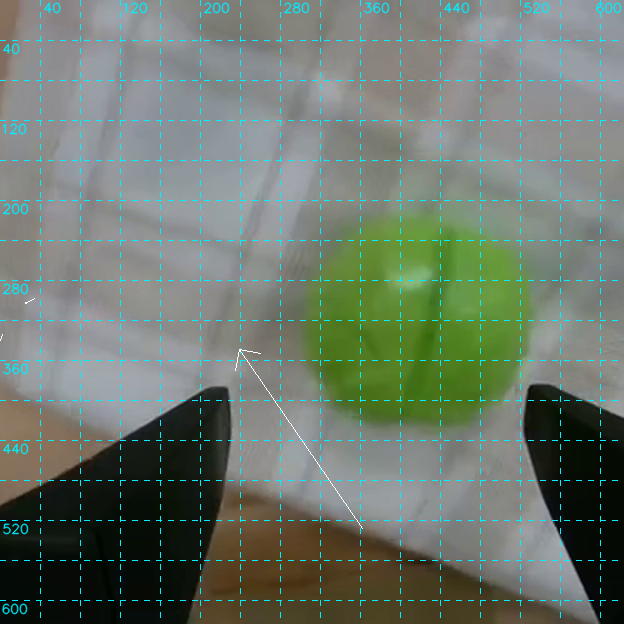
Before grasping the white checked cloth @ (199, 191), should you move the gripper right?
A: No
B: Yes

A: No

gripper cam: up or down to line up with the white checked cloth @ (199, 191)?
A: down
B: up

B: up

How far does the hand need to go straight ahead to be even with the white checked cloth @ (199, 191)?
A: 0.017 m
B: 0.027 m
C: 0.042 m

C: 0.042 m

